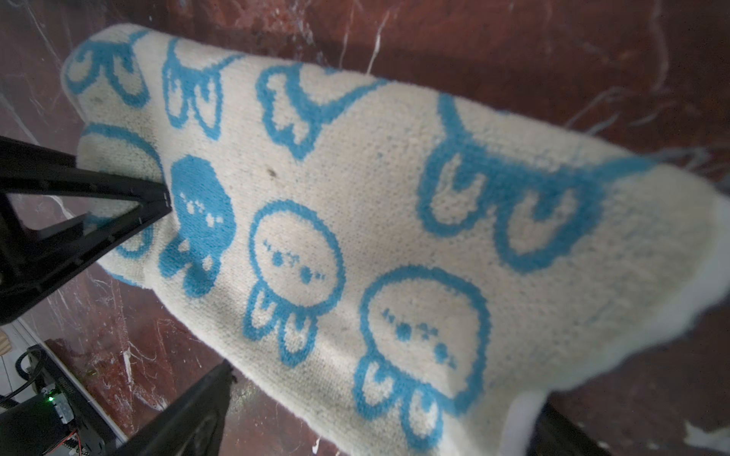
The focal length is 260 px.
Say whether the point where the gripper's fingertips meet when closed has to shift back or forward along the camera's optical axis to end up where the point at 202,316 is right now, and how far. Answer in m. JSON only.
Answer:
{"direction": "forward", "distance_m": 0.033}

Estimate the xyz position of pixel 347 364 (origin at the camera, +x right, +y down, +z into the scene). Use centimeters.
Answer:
(-0.3, 5.0, 10.2)

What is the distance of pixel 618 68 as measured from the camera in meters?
0.065

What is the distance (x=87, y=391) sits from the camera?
1.039 ft

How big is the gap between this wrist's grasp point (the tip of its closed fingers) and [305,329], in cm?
2.8

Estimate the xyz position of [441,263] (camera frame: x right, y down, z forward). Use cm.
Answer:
(2.6, 1.0, 7.7)

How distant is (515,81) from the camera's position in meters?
0.074

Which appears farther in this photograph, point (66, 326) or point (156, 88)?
point (66, 326)

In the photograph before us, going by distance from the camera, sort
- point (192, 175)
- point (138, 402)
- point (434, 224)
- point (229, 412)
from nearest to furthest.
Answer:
point (434, 224)
point (192, 175)
point (229, 412)
point (138, 402)

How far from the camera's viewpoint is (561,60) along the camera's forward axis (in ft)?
0.225

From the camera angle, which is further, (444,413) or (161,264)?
(161,264)

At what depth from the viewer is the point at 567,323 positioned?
0.064 metres

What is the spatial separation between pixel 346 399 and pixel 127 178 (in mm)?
140

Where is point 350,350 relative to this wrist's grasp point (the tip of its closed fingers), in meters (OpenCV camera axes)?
(-0.001, -0.006, 0.007)

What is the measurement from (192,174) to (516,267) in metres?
0.134

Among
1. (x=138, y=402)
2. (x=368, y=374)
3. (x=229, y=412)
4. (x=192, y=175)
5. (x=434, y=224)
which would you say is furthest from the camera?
(x=138, y=402)

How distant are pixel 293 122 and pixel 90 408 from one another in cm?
44.5

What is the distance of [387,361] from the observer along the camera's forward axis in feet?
0.311

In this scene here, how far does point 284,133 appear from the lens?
0.090 metres

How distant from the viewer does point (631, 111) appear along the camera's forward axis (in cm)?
6.5

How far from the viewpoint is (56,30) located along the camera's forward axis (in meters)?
0.174

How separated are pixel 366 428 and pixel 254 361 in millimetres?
55

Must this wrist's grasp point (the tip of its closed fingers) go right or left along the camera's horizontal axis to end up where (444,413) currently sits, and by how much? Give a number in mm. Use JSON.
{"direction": "right", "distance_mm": 31}

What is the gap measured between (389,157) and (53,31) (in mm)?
262

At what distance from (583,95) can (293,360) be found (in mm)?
129

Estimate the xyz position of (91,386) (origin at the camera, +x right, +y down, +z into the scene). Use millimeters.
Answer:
(-315, 176, 306)

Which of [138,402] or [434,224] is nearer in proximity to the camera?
[434,224]
